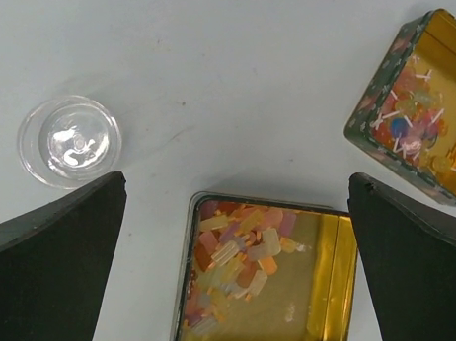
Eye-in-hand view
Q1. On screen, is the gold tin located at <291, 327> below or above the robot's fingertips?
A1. Below.

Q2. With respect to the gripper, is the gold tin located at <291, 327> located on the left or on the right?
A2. Right.

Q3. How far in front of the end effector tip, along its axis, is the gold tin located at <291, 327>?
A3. 21 millimetres.

